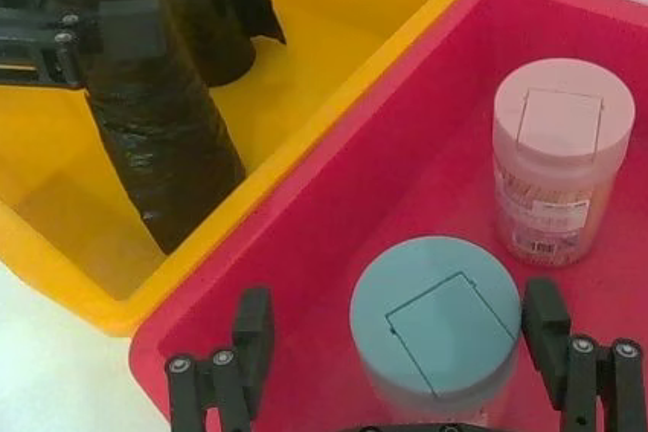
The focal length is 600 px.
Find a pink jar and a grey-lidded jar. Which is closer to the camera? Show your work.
Pink jar: at (560, 159), depth: about 20.5 cm
Grey-lidded jar: at (432, 325), depth: about 16.9 cm
Compare the depths: 16.9 < 20.5
Answer: grey-lidded jar
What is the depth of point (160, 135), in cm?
25.4
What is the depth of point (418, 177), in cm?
30.1
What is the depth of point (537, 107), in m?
0.218
